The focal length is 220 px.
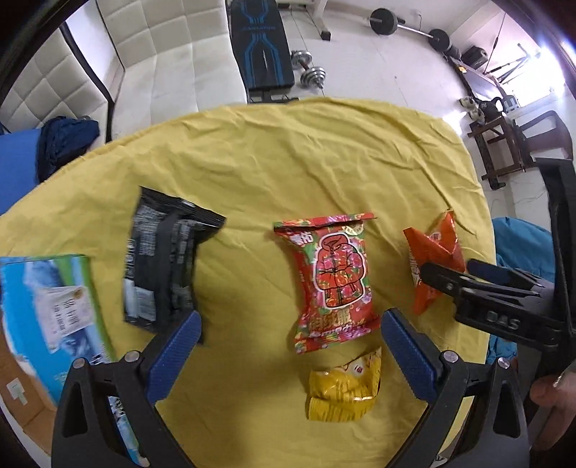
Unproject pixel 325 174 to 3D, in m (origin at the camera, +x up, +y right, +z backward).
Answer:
(0.061, 0.031, -0.185)

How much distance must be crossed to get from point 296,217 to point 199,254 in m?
0.09

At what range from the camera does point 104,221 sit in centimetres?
14.5

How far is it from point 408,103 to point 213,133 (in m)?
1.49

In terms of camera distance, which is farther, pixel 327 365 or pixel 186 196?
pixel 327 365

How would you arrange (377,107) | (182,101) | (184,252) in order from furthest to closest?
(182,101) > (377,107) > (184,252)

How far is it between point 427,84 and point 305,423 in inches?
79.82

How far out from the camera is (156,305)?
152 millimetres

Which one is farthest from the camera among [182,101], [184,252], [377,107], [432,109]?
[432,109]

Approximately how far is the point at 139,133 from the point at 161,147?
0.04m

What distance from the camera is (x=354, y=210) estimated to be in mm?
189

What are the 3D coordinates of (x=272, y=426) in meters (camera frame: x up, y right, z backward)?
(-0.193, -0.019, -0.174)

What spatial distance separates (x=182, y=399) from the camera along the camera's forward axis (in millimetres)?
159

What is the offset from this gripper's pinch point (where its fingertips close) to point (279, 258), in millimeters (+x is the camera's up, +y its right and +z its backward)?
(23, -9, -49)

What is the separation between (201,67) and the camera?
18.30 inches

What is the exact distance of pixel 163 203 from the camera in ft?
0.50

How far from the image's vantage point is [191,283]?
0.528ft

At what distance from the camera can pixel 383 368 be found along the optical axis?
193 mm

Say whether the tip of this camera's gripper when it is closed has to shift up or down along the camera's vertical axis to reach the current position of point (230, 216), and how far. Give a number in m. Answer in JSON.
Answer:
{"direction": "up", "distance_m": 0.057}

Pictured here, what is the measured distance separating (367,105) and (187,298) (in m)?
0.26

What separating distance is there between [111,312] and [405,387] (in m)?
0.33

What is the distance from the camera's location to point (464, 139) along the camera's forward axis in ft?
3.82

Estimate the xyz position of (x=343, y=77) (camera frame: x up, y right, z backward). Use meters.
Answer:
(0.985, 0.311, -1.002)

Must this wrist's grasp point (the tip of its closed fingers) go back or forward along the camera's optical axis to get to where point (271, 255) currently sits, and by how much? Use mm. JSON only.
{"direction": "forward", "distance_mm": 48}

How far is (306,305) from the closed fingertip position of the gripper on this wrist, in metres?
0.05

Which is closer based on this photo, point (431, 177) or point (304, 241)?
point (304, 241)

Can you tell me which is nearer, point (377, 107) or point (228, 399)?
point (228, 399)
